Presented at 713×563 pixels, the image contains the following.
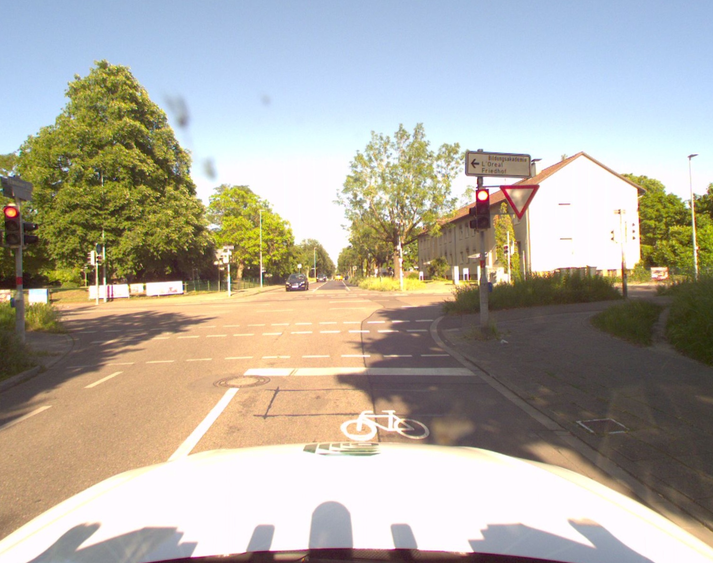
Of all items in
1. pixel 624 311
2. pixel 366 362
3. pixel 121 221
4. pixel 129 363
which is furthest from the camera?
pixel 121 221

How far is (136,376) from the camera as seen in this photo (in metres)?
6.90

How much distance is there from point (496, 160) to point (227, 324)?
346 inches

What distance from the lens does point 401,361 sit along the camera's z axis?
301 inches

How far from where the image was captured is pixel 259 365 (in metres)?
7.43

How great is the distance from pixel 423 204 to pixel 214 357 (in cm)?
2875

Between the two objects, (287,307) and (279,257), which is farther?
(279,257)

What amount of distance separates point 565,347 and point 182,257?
29125 millimetres

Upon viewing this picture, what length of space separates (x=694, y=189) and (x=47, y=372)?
3872cm

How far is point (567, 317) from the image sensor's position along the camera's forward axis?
11.1 metres

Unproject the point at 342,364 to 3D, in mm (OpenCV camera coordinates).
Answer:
(-244, 1295, 7404)

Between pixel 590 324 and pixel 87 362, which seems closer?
pixel 87 362

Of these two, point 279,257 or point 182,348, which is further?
point 279,257

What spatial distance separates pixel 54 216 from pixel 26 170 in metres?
4.35

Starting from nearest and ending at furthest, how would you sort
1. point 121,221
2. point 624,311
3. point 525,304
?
point 624,311, point 525,304, point 121,221

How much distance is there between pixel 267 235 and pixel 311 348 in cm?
4776

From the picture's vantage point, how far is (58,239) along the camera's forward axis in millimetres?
27980

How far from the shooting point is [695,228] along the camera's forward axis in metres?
34.9

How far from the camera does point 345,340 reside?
9.98m

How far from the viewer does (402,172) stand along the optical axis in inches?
1307

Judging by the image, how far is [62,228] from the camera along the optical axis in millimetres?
27518

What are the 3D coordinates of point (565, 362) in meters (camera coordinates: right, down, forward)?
(3.08, 1.18, 7.05)

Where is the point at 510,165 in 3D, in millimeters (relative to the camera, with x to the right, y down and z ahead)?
(3252, -2447, 9918)
